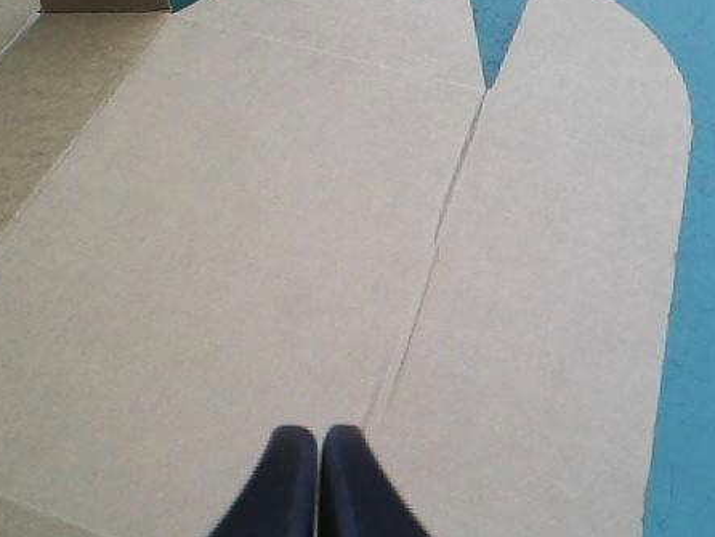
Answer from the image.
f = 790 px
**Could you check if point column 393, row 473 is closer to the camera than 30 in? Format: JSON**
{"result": true}

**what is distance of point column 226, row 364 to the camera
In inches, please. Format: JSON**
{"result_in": 12.5}

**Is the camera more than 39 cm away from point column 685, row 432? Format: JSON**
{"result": false}

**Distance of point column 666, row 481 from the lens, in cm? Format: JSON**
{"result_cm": 29.2}

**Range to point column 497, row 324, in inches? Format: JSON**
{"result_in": 13.1}

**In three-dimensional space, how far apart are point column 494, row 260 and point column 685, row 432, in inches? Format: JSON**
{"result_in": 4.0}

